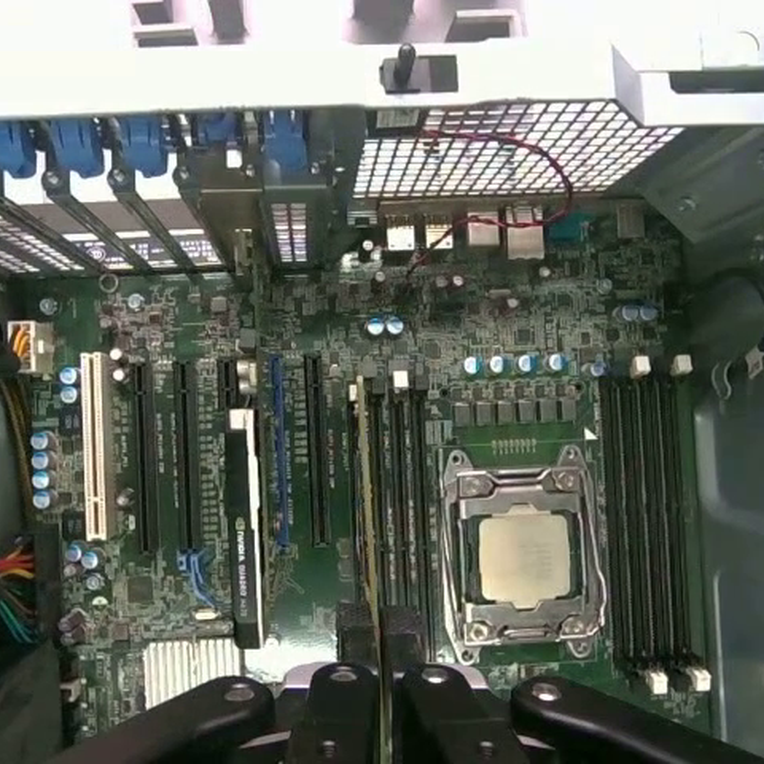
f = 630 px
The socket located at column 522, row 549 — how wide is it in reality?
Approximately 3 in
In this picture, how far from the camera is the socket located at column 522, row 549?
Approximately 12 in
